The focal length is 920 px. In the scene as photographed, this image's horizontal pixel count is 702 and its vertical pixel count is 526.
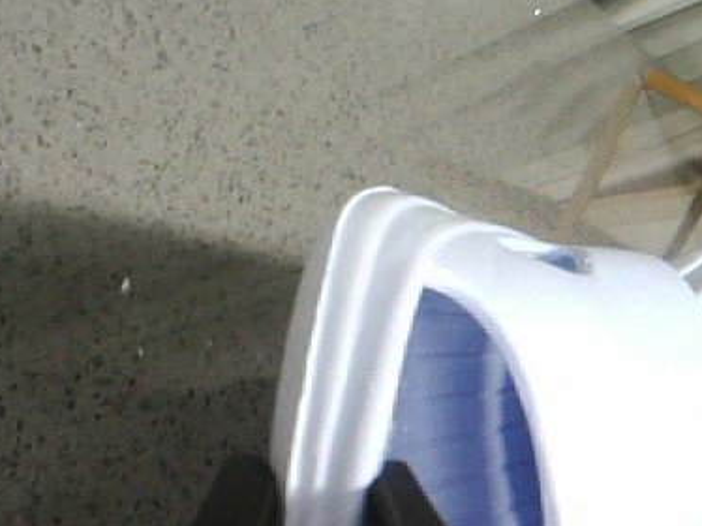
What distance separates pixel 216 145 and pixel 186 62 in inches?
1.13

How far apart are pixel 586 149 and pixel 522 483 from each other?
1.852 ft

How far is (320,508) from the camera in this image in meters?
0.099

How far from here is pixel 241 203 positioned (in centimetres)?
30.6

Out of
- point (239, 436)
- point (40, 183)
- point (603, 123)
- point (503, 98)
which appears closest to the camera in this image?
point (40, 183)

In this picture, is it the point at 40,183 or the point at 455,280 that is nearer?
the point at 455,280

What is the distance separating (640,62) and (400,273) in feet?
2.990

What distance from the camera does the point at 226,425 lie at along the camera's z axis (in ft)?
0.880

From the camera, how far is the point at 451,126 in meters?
0.484

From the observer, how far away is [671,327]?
15.7cm

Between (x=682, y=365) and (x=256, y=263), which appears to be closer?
(x=682, y=365)

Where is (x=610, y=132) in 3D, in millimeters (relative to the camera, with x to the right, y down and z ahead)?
(215, -108, 777)

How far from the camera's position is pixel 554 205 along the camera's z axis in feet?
1.961

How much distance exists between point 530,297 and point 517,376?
0.013m

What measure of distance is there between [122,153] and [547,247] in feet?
0.485

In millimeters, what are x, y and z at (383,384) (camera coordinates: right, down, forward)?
(4, 14, 108)

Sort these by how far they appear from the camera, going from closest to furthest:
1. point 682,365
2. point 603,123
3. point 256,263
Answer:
point 682,365 < point 256,263 < point 603,123

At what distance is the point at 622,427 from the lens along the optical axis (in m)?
0.139

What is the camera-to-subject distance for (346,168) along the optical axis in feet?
1.231

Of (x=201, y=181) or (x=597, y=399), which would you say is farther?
(x=201, y=181)

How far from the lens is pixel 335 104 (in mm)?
381

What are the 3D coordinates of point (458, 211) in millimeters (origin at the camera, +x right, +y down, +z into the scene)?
(54, -26, 463)

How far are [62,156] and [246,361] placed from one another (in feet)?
0.277
